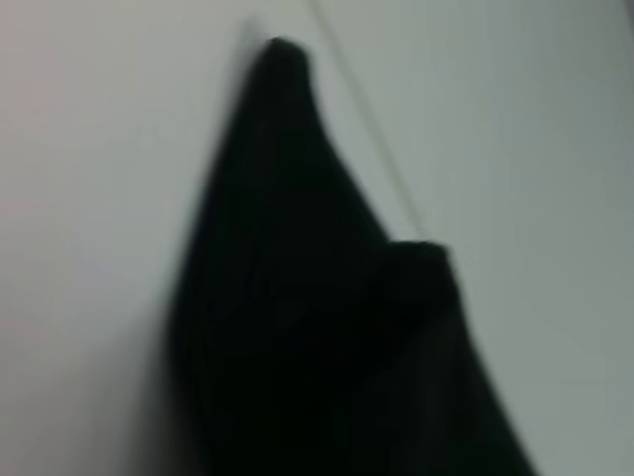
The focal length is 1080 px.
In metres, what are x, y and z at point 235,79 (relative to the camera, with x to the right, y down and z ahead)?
(-0.019, -0.038, 0.263)

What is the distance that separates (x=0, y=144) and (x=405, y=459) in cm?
13.7

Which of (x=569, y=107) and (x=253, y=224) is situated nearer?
(x=253, y=224)

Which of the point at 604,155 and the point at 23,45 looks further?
the point at 604,155

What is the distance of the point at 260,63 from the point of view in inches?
10.82

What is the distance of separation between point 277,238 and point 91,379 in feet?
0.24

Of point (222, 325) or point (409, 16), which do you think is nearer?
point (222, 325)

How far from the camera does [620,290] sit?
62.3 cm

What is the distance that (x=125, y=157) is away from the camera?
215 mm

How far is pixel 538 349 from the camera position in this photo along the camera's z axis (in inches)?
17.55

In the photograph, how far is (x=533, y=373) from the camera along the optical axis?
430 mm

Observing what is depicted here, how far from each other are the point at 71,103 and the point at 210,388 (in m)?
0.06

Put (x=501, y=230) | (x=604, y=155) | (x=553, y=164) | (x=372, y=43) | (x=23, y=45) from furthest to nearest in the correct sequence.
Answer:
(x=604, y=155) → (x=553, y=164) → (x=501, y=230) → (x=372, y=43) → (x=23, y=45)

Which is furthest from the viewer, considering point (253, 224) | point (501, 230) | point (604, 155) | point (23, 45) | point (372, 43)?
point (604, 155)

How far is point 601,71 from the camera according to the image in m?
0.70

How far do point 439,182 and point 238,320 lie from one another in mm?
161

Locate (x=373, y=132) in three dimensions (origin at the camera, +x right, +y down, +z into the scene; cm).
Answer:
(1.7, -3.3, 33.3)

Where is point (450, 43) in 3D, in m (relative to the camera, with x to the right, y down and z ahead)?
(0.052, -0.076, 0.423)

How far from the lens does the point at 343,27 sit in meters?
0.33

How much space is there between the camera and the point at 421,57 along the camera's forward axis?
39.0cm

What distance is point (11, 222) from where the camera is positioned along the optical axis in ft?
0.60

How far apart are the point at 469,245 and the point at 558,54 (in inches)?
9.52

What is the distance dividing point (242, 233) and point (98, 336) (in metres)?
0.06
